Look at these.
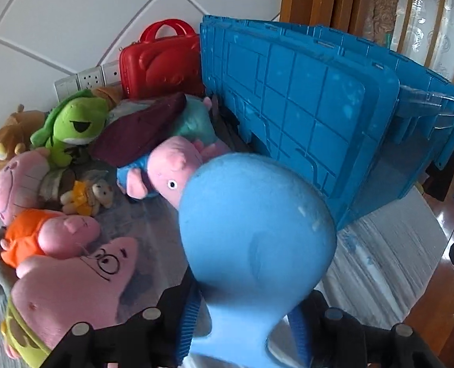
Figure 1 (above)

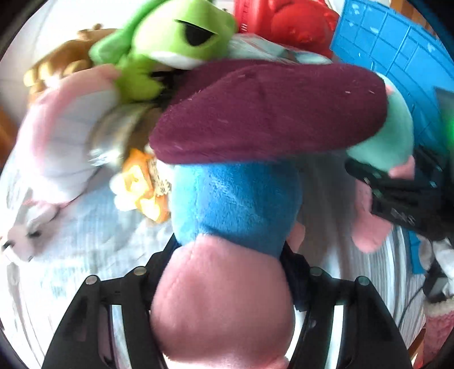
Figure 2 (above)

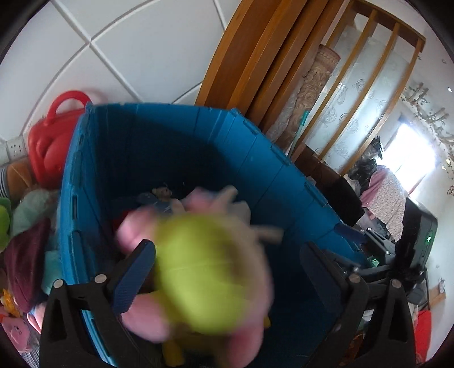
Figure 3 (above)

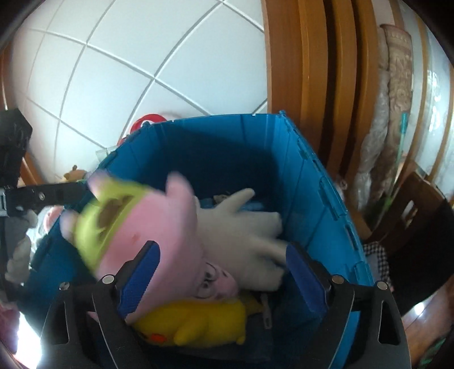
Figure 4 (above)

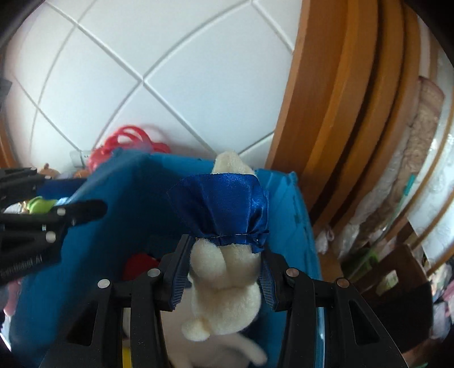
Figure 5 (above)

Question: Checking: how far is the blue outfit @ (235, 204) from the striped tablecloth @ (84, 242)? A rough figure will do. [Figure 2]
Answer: Roughly 21 cm

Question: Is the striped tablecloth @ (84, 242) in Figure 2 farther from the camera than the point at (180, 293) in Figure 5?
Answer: Yes

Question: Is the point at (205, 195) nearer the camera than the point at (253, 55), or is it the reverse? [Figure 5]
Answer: The point at (205, 195)

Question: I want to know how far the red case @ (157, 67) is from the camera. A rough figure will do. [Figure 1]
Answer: Roughly 61 cm

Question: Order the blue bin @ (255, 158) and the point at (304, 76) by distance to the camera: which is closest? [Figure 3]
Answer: The blue bin @ (255, 158)

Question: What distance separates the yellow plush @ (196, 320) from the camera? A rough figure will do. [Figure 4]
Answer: Roughly 20 cm

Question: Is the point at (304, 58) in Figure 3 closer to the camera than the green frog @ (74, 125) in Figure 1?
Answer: No

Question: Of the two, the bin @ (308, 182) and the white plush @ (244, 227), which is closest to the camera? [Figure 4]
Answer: The bin

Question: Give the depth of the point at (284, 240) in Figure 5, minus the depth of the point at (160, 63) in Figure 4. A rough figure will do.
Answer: -23 cm

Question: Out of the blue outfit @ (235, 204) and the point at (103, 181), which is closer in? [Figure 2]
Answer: The blue outfit @ (235, 204)

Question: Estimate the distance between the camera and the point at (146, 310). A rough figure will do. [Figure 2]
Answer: Roughly 5 cm

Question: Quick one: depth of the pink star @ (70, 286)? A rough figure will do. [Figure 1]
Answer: Roughly 22 cm

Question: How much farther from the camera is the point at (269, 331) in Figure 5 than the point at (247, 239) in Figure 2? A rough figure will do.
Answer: 12 cm

